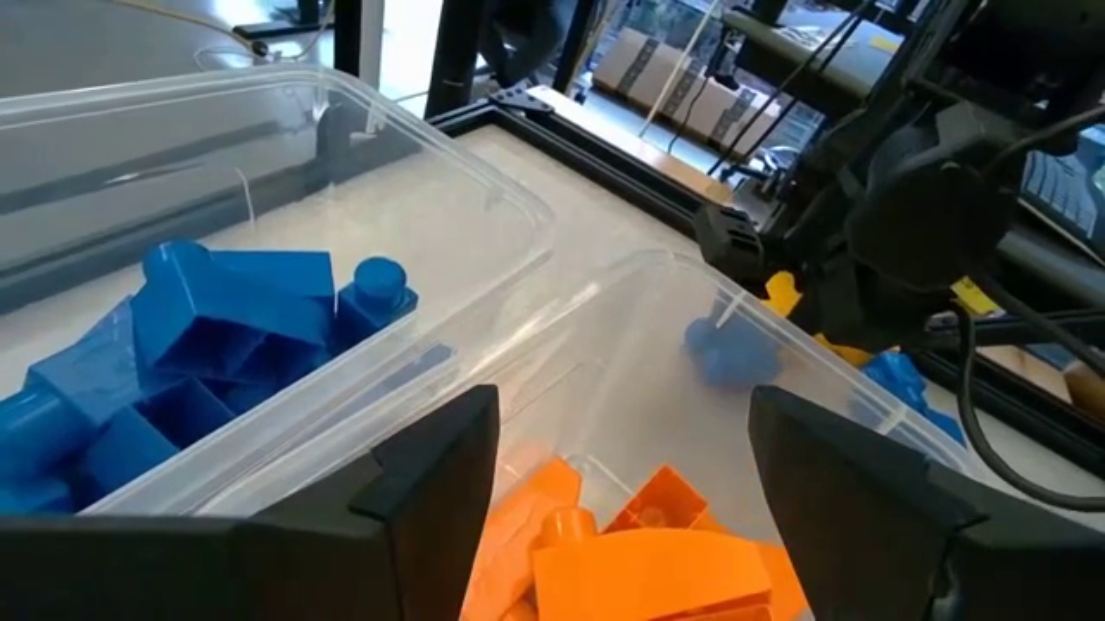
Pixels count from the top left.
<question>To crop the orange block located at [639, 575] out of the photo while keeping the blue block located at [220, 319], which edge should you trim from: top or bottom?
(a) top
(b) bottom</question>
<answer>b</answer>
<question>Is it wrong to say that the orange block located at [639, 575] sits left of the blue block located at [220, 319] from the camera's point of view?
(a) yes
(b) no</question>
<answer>a</answer>
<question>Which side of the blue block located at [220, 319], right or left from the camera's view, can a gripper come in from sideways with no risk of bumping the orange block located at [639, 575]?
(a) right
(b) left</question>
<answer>b</answer>
